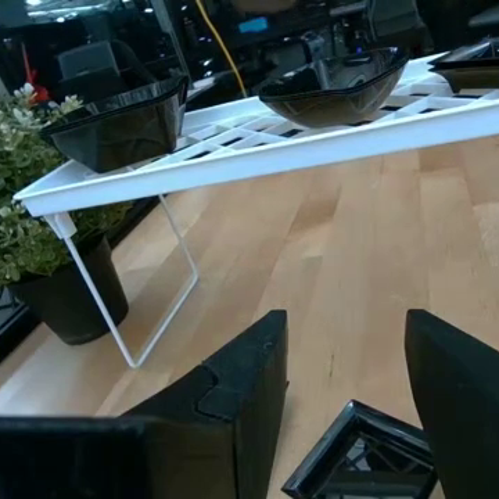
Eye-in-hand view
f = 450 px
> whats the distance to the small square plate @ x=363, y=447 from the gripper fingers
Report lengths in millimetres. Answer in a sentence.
Measured at the fingertips, my distance to the small square plate @ x=363, y=447 is 154 mm.
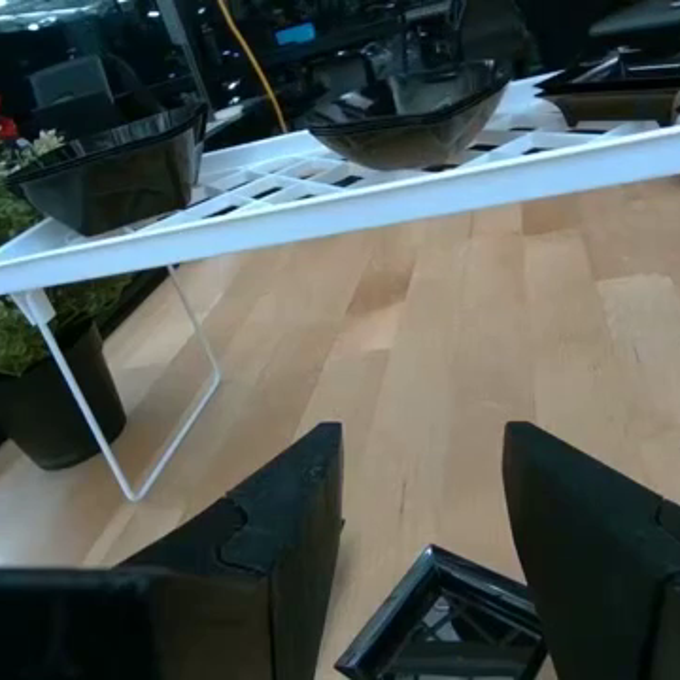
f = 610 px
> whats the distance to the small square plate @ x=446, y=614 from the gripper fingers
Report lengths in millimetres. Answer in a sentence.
Measured at the fingertips, my distance to the small square plate @ x=446, y=614 is 154 mm.
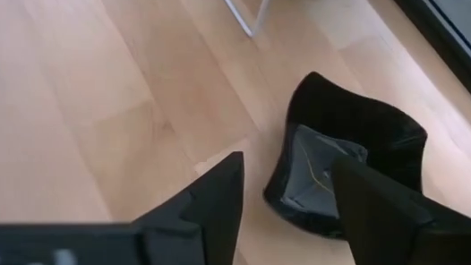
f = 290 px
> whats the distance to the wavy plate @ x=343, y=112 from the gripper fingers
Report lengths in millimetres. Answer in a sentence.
Measured at the fingertips, my distance to the wavy plate @ x=343, y=112 is 83 mm.
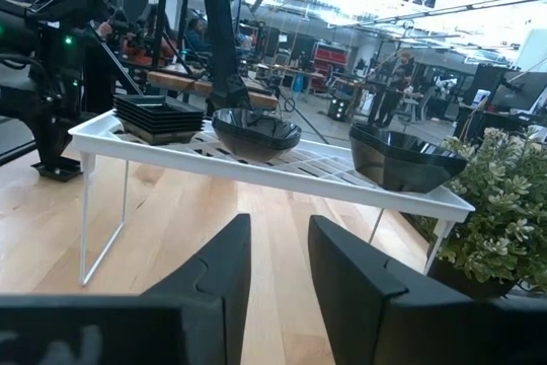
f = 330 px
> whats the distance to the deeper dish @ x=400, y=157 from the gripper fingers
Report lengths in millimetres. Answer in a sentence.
Measured at the fingertips, my distance to the deeper dish is 217 mm.
